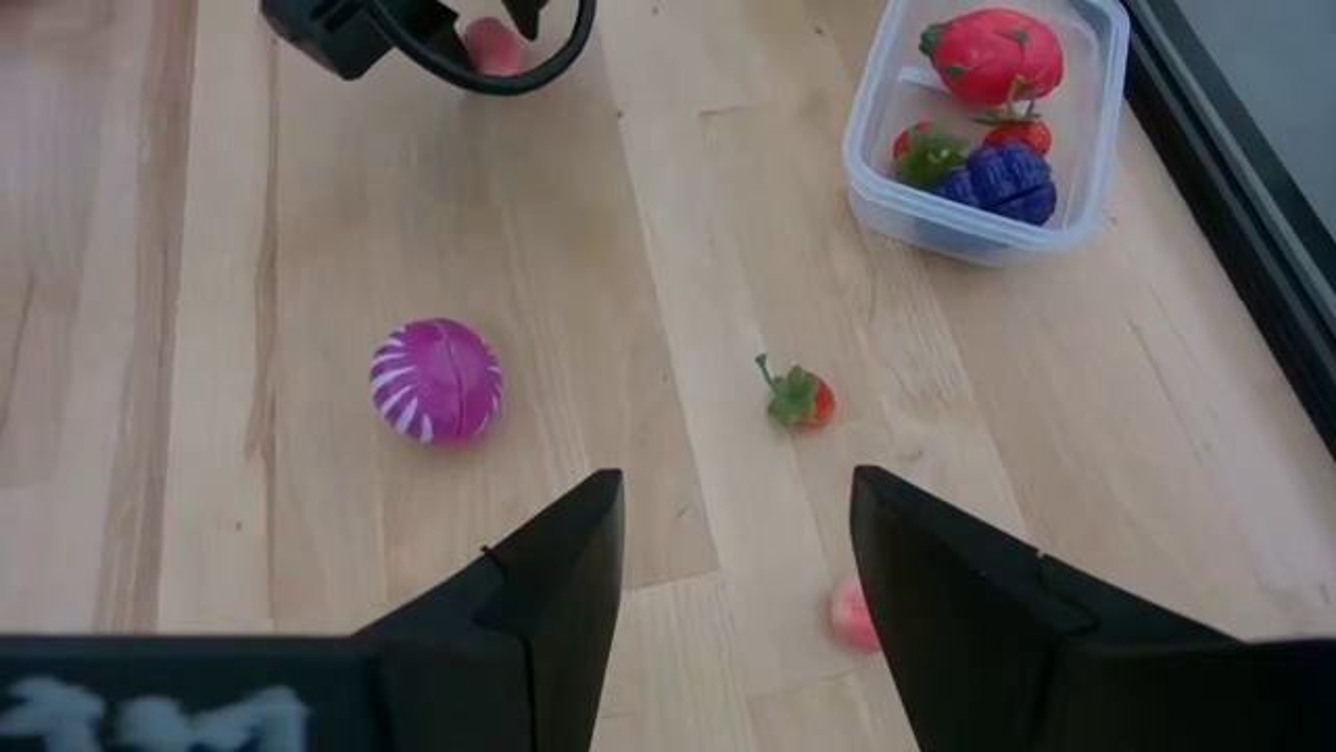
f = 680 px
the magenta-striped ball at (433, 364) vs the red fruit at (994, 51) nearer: the magenta-striped ball
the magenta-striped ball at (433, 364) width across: 0.052m
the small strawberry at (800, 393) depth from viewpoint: 0.308m
